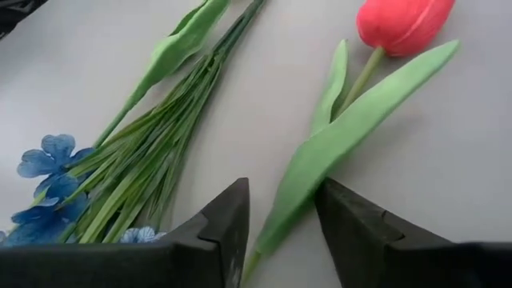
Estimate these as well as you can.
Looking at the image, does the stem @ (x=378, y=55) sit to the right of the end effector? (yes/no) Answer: Yes
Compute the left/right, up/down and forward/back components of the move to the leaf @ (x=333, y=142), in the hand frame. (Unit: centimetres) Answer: right: 1.6, then up: 2.4, then back: 0.9
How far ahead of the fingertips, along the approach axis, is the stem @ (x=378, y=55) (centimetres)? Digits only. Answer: 1.8
